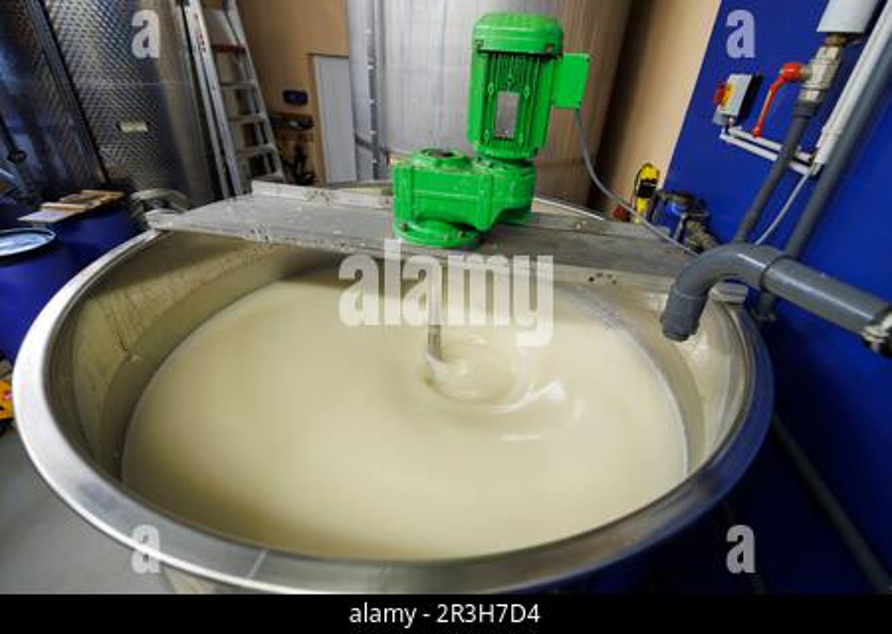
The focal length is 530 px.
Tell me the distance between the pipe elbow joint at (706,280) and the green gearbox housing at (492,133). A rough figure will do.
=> 48 centimeters.
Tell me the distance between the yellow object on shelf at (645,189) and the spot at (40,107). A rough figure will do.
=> 263 centimeters.
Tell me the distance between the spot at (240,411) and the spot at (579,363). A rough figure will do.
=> 88 centimeters.
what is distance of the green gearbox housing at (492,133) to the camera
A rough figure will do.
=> 104 centimeters.
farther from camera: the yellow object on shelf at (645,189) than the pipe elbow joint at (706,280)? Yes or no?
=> Yes.
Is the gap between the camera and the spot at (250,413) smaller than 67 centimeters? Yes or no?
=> No.
